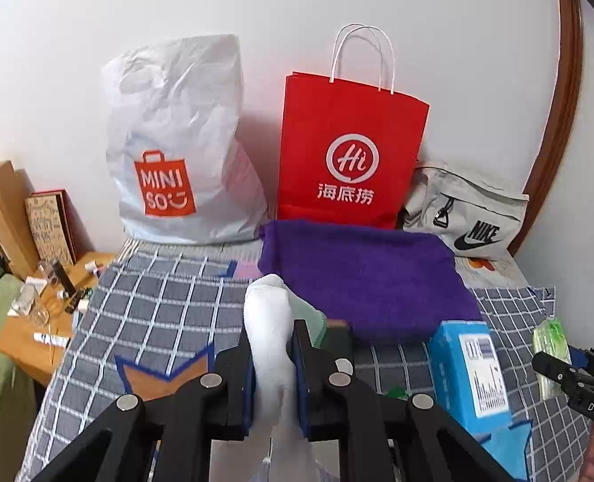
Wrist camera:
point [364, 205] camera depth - 46.5 cm.
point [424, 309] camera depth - 38.7 cm.
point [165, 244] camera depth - 41.7 cm.
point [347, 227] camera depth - 47.1 cm.
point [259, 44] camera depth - 38.4 cm.
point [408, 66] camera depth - 41.5 cm.
